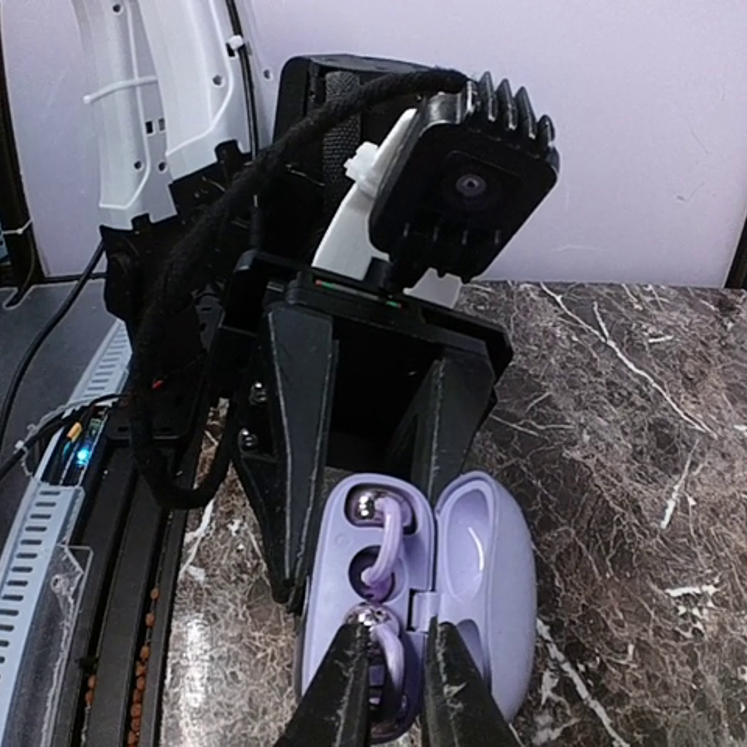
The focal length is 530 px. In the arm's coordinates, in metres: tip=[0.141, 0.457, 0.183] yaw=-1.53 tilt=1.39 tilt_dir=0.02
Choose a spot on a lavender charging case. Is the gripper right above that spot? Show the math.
Lavender charging case: at (490, 584)
Going straight down, the gripper lands: below the picture
Offset right in the picture ≈ 0.018 m
Offset up in the picture ≈ 0.011 m
Picture right, in the arm's axes = (cos(yaw), sin(yaw)) = (cos(-1.53), sin(-1.53)) = (0.041, -0.999)
Picture up, in the arm's axes = (-sin(yaw), cos(yaw)) = (0.999, 0.041)
Move = offset right × picture right + offset up × picture up = 0.018 × (0.041, -0.999) + 0.011 × (0.999, 0.041) = (0.012, -0.018) m
New position = tip + move = (0.141, 0.457) + (0.012, -0.018) = (0.153, 0.439) m
Length of the move = √(0.012² + (-0.018)²) = 0.022 m
Lined up (within 0.02 m)? 0.022 ≥ 0.02, so no
